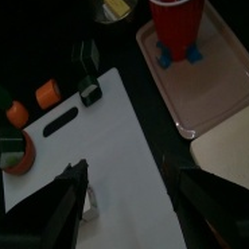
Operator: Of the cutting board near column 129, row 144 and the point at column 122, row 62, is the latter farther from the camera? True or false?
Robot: true
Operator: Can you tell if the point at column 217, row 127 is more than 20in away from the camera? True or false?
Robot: false
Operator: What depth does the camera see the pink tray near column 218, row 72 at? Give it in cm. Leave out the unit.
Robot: 37.6
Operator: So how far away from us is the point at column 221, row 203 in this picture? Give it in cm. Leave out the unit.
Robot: 8.2
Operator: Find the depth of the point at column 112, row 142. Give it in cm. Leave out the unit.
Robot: 37.7
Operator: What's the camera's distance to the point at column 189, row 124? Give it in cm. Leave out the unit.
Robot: 35.0
